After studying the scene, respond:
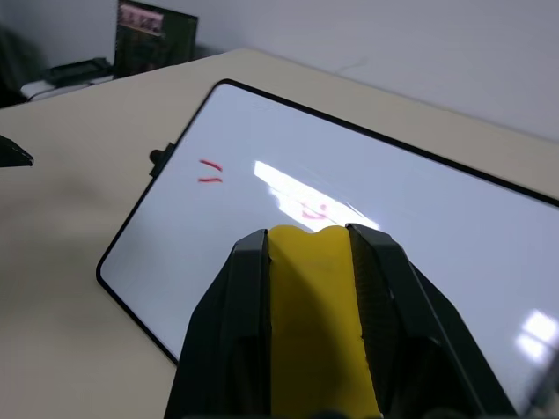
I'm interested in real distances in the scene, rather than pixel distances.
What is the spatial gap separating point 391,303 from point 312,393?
0.034 meters

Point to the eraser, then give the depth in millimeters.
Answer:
(318, 323), 87 millimeters

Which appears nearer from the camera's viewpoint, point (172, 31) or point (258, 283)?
point (258, 283)

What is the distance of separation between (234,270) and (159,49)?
956 mm

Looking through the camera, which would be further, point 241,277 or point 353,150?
point 353,150

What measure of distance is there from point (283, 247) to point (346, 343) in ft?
0.097

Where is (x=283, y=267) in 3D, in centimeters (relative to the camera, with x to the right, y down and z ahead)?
(0.1, 1.6, 9.4)

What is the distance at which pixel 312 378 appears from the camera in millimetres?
84

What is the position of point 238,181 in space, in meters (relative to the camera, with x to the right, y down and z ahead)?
(-0.028, -0.019, 0.239)

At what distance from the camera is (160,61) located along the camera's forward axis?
0.892 metres

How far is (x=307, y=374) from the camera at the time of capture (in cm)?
8.5

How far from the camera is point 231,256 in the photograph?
3.37 inches

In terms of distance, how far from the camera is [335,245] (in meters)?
0.098

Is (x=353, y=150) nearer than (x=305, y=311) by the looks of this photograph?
No

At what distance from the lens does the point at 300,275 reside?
0.302 feet

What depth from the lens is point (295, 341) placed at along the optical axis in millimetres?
87

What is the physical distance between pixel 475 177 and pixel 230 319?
16.4 centimetres

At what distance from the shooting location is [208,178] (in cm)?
25.2
